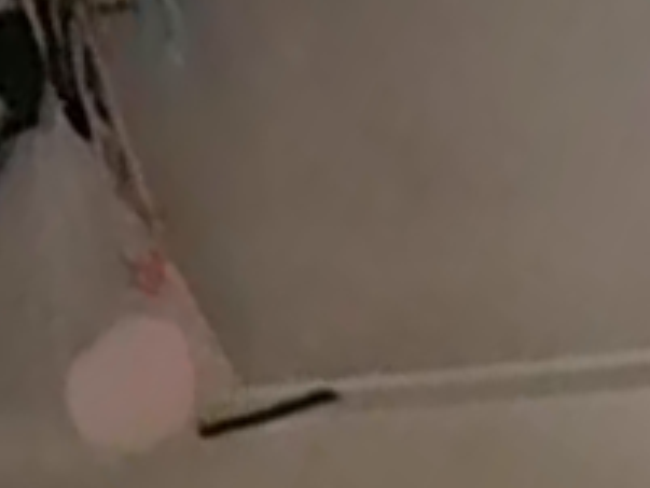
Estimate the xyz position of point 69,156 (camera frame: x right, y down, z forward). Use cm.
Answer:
(-7.1, -2.4, 56.8)

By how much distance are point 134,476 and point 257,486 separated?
4.0cm

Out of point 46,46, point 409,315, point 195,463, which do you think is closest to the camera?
point 46,46

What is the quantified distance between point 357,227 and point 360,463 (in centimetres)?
8.9

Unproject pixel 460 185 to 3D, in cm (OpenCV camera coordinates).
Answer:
(4.6, -2.0, 67.7)

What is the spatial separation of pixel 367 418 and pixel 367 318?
0.193 feet

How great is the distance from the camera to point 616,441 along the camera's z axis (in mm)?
614

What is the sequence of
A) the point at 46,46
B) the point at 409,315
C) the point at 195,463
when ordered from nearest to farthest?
1. the point at 46,46
2. the point at 195,463
3. the point at 409,315

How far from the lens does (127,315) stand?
60.1cm

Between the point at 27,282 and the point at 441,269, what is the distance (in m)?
0.168

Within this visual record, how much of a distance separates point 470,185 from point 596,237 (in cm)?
4.7

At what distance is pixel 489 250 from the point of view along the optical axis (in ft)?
2.249

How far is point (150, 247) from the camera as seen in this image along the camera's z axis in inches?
23.26

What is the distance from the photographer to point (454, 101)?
0.666 m

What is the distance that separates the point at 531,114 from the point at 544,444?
0.111m

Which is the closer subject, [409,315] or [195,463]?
[195,463]

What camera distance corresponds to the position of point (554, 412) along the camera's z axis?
62.6 cm

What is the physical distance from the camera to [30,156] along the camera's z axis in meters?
0.570

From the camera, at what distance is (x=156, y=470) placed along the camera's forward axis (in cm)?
63.9

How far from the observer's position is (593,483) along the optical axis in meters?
0.620

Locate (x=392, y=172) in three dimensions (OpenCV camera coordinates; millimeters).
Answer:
(23, -25, 683)

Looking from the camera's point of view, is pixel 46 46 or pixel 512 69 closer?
pixel 46 46

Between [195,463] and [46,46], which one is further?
[195,463]
